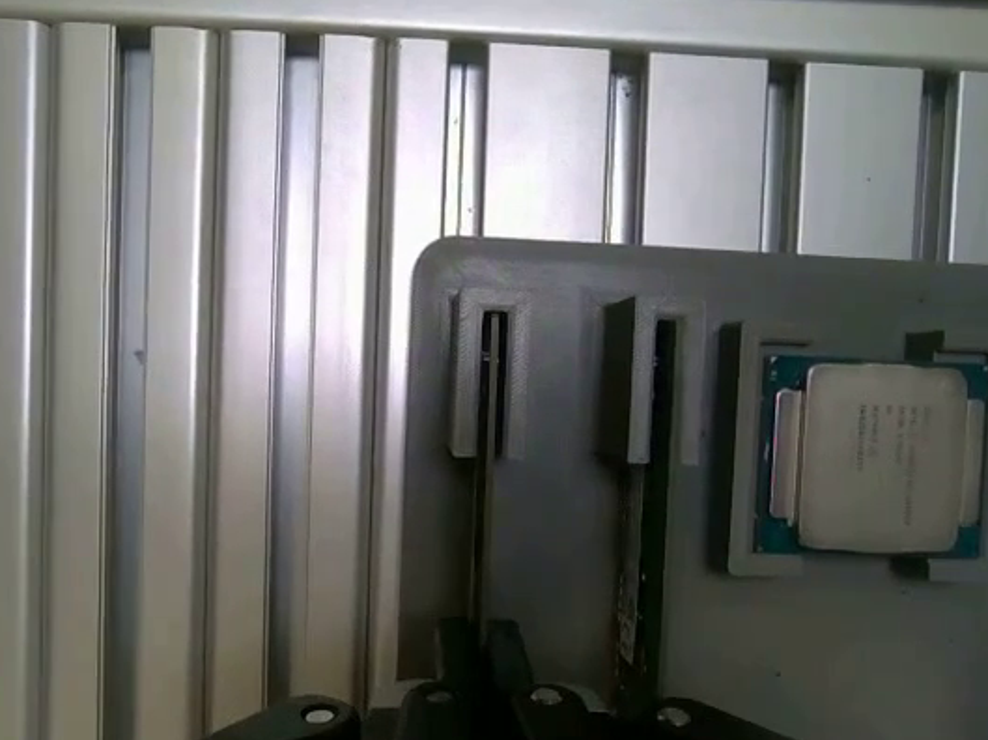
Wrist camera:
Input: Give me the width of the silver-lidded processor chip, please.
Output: 40 millimetres
